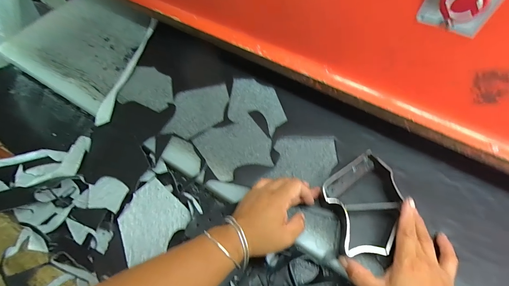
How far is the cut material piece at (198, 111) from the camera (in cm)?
48.6
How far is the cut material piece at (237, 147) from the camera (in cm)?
44.5
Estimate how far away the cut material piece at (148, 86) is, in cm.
51.1
